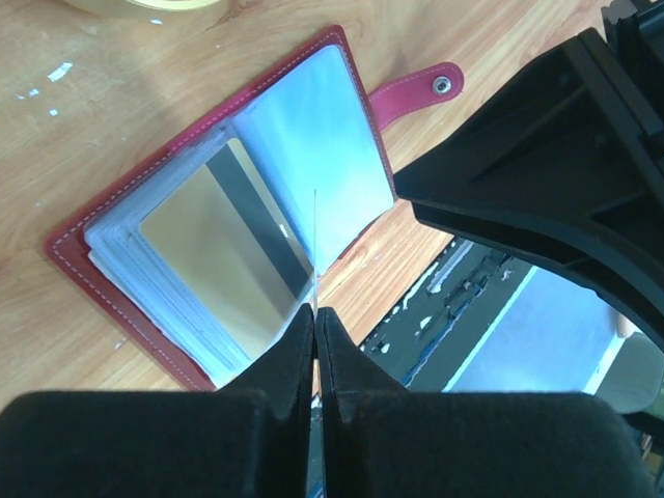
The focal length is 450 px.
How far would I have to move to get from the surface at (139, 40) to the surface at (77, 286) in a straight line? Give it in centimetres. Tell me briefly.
approx 9 cm

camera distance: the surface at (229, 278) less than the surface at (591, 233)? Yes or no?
no

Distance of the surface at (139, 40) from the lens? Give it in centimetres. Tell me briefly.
Estimated at 16 cm.

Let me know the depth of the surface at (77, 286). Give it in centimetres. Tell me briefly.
Depth: 16 cm.

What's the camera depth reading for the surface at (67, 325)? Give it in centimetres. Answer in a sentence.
That's 17 cm.

